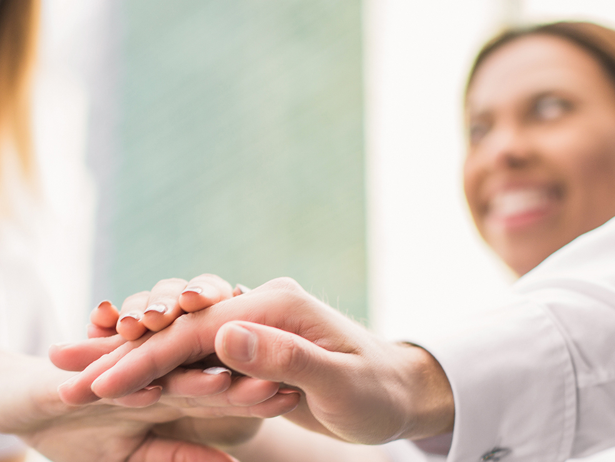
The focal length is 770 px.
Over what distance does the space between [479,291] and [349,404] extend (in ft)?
8.17

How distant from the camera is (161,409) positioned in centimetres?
61

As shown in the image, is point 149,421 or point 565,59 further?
point 565,59

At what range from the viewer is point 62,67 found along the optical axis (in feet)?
7.06

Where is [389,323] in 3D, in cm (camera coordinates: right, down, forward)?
(27, 31, 260)

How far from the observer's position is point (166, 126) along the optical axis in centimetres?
267

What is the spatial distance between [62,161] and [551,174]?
1479 mm

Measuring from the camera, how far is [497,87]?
1.30 meters

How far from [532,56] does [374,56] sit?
136 cm

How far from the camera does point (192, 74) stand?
8.80 feet

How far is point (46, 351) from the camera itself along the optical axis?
3.69 feet

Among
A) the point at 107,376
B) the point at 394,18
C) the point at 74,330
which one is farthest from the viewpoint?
the point at 394,18

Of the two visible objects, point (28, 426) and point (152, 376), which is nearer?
point (152, 376)

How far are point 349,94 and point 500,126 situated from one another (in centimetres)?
133

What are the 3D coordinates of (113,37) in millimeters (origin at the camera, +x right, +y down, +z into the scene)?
(-714, -714, 2789)

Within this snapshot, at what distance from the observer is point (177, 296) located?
57 cm

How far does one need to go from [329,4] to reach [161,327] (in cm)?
226

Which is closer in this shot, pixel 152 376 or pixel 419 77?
pixel 152 376

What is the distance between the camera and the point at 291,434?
0.83m

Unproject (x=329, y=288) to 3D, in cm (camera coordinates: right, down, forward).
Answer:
(7, 18, 247)

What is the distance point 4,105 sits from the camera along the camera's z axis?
1.16 metres

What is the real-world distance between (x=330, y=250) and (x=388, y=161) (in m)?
0.39

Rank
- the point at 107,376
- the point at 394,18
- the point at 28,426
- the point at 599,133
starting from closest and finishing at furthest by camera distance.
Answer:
the point at 107,376 → the point at 28,426 → the point at 599,133 → the point at 394,18
